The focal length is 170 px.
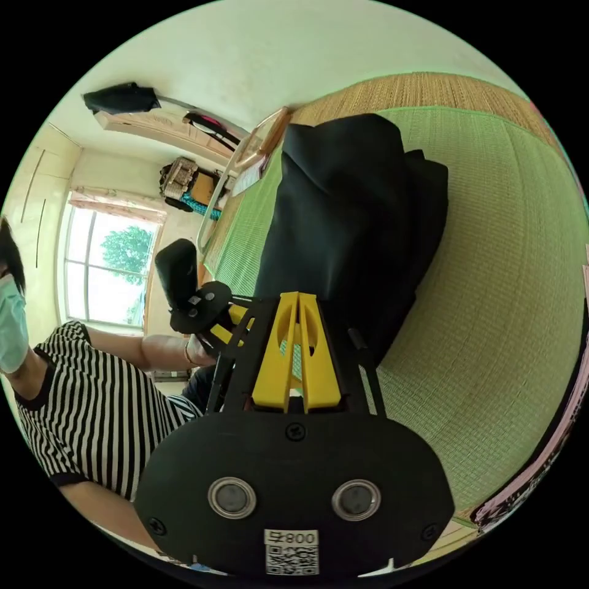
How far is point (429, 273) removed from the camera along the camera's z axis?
10.04 inches

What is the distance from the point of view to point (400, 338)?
27.7 centimetres

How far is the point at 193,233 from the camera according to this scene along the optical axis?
3372mm

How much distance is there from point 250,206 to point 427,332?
95.3 cm

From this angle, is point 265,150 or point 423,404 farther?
point 265,150

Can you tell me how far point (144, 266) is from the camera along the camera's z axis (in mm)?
3081

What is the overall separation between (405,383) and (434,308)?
0.142 m

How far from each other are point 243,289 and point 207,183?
9.987 feet

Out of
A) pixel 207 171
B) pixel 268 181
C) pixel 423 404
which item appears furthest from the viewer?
pixel 207 171

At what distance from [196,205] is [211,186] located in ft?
1.495

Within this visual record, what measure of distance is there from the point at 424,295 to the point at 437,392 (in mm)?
175

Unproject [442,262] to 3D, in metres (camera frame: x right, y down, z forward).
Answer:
(0.260, -0.065, 0.237)

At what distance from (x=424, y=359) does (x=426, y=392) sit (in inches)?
2.43

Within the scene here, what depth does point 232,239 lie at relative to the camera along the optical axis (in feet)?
3.014

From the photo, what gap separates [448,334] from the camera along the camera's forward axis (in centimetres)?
21.7

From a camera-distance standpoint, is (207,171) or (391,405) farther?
(207,171)

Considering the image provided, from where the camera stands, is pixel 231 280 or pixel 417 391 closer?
pixel 417 391

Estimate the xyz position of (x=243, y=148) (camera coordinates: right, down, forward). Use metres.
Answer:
(-0.438, -1.223, 1.041)

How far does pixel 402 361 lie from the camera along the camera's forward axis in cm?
26.6

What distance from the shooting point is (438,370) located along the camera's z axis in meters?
0.217

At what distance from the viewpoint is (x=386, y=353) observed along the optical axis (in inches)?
11.38

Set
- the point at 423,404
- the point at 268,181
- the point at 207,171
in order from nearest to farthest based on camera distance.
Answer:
the point at 423,404, the point at 268,181, the point at 207,171

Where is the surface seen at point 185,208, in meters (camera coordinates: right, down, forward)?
(-2.269, -1.851, 2.783)
